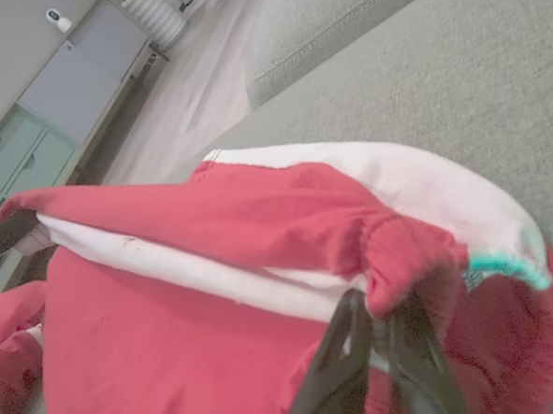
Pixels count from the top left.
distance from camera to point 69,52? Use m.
Around 2.74 metres.
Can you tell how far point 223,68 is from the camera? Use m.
Around 2.17 metres.
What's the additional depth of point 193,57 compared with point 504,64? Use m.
Around 2.57 metres.
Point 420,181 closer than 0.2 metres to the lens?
Yes.
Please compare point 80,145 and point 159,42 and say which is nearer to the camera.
Point 80,145.
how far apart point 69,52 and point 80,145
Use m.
Around 0.53 metres.
